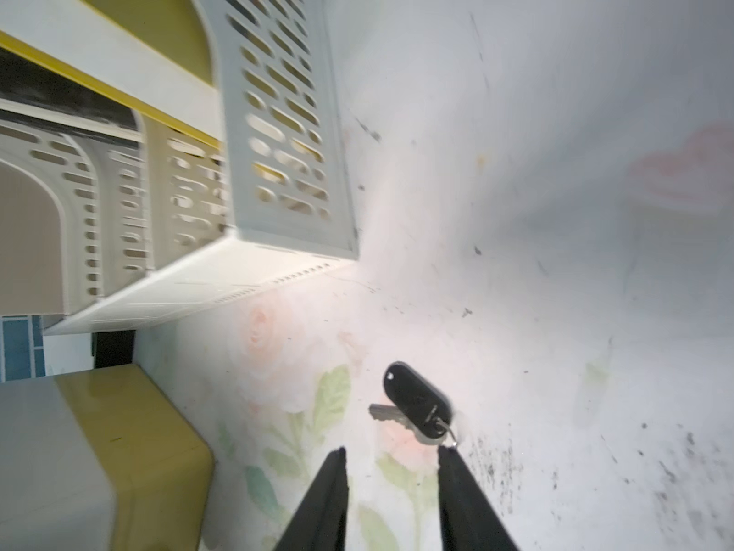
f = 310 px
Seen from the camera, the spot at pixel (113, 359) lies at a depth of 15.8in.
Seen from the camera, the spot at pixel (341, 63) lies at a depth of 9.0in.
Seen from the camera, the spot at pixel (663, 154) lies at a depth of 4.9in.
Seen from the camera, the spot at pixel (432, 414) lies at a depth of 6.8in.
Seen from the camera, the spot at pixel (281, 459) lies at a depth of 9.8in.
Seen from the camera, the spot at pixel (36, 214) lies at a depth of 11.0in.
